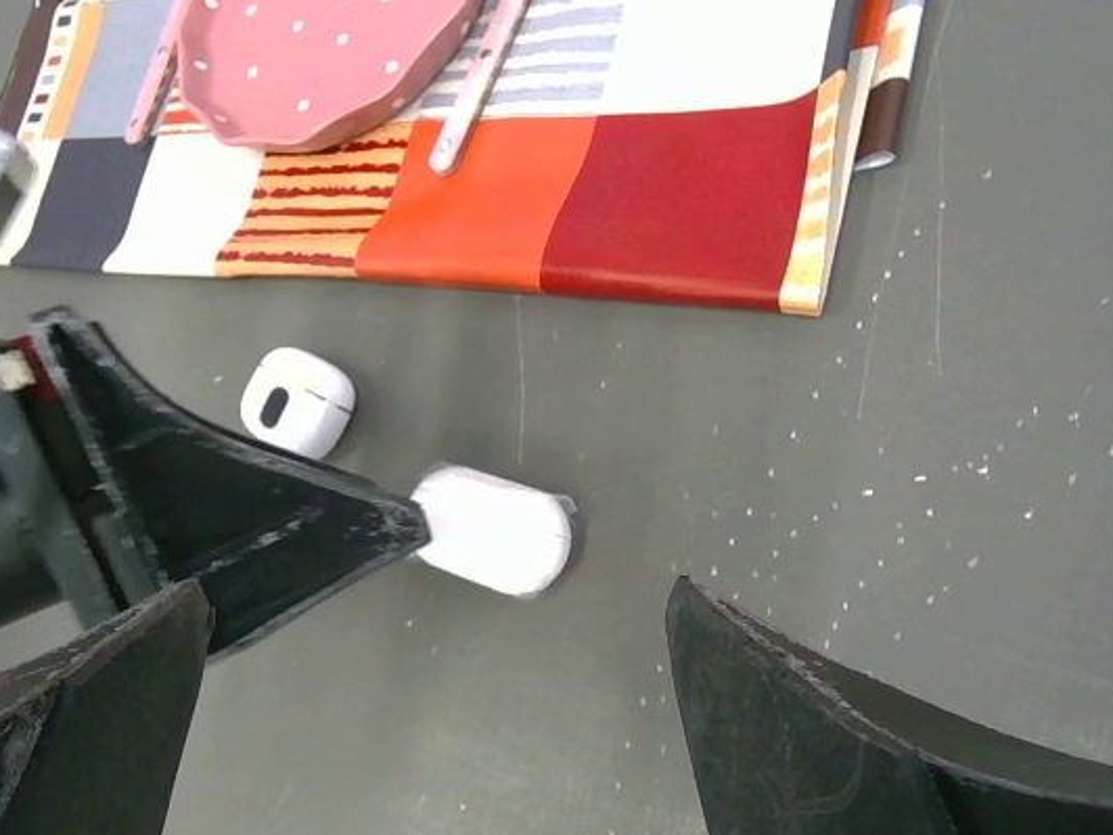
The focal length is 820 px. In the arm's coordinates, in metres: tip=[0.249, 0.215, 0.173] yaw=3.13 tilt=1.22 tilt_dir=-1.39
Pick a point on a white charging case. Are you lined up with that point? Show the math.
White charging case: pixel (298, 402)
Going straight down, the gripper lands at: (656, 669)
Offset right in the picture: about -0.140 m
Offset up in the picture: about 0.115 m
Picture right, in the arm's axes = (cos(yaw), sin(yaw)) = (cos(3.13), sin(3.13)) = (-1.000, 0.012)
Picture up, in the arm's axes = (-sin(yaw), cos(yaw)) = (-0.012, -1.000)
Move = offset right * picture right + offset up * picture up = -0.140 * (-1.000, 0.012) + 0.115 * (-0.012, -1.000) = (0.139, -0.117) m
Target = tip + move = (0.249, 0.215) + (0.139, -0.117) = (0.388, 0.098) m
Length of the move = sqrt(0.139^2 + (-0.117)^2) = 0.182 m
Lined up (within 0.02 m)? 0.182 >= 0.02, so no
